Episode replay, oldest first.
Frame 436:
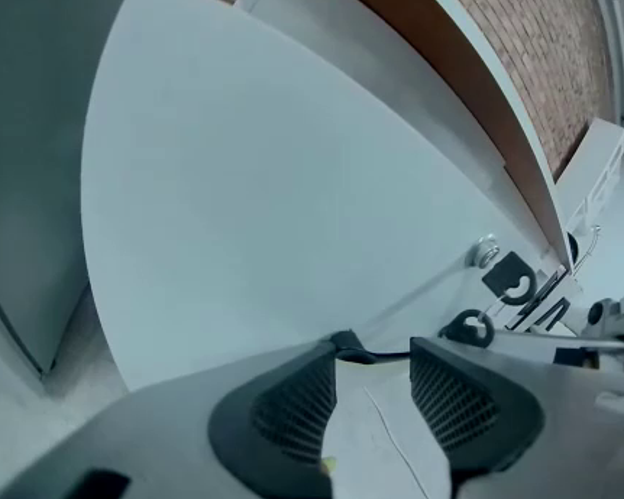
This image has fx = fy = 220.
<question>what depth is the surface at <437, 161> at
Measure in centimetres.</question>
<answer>17.8</answer>
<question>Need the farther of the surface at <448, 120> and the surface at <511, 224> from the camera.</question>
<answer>surface at <511, 224></answer>
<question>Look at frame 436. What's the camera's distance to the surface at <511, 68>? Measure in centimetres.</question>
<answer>48.0</answer>
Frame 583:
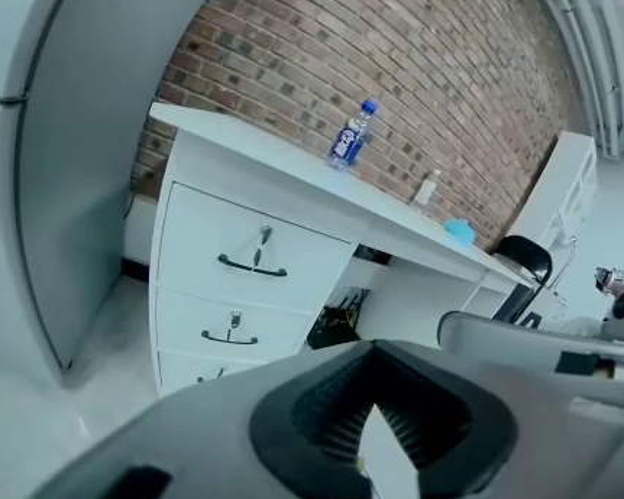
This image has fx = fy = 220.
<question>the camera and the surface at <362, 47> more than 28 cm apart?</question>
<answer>Yes.</answer>
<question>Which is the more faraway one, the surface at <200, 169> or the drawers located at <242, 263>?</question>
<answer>drawers located at <242, 263></answer>
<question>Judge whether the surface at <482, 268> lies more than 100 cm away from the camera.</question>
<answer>No.</answer>
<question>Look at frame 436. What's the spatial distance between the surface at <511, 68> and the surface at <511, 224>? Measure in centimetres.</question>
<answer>87.5</answer>
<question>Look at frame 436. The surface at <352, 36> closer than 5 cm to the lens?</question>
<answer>No.</answer>
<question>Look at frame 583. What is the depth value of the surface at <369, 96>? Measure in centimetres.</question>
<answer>69.1</answer>
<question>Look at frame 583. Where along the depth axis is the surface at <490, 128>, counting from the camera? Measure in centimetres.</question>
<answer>79.8</answer>
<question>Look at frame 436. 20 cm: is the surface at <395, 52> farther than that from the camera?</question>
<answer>No.</answer>
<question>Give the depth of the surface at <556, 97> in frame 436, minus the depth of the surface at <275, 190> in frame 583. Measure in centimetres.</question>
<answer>23.1</answer>
